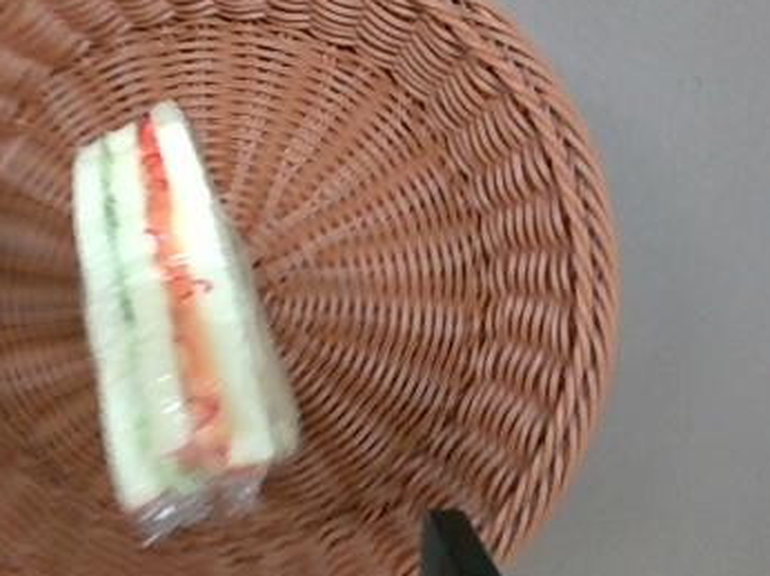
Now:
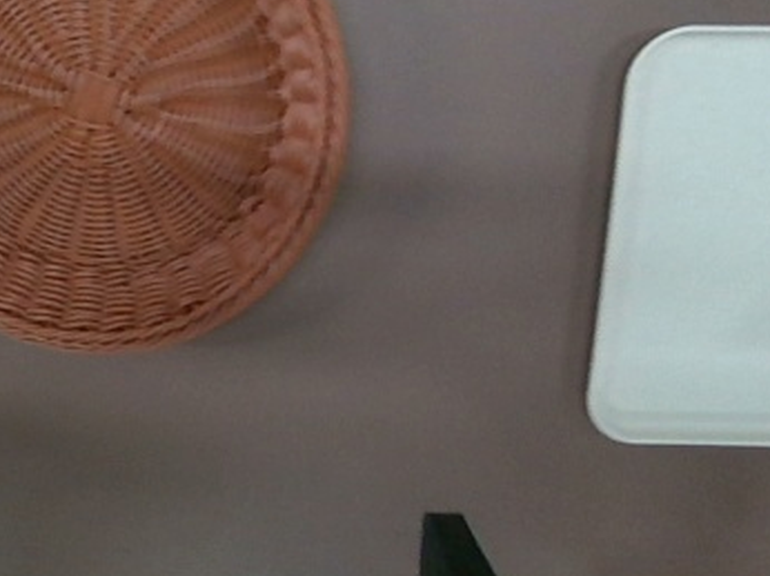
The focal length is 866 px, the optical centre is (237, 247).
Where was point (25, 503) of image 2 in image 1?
out of view
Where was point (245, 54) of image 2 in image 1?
[447, 296]
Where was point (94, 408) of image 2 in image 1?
out of view
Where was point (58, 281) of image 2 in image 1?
[65, 522]
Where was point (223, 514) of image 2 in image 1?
out of view
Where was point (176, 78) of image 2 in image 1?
[338, 297]
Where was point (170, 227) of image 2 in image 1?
[254, 494]
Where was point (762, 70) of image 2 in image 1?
out of view
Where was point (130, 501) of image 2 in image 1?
out of view
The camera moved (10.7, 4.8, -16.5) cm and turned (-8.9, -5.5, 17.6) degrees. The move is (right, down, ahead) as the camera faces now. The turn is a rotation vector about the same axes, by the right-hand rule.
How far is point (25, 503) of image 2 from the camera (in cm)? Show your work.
Same point in image 1: out of view, so can't triangulate
Depth ≈ 62.0 cm
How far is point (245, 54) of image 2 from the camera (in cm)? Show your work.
Same point in image 1: (447, 296)
Lens distortion: small
Corrected for the turn = (447, 296) rotated by (8.9, 5.5, -17.6) degrees = (523, 81)
Shift in x = 523 - 245 = 278 px
Pixels from centre = 523 - 237 = 286 px
Depth = (focal length × move right - pixels from centre × move ahead) / shift = (866 × 10.7 - 286 × (-16.5)) / 278 = (9266.2 - (-4719)) / 278 = 13985.2 / 278 = 50.3 cm
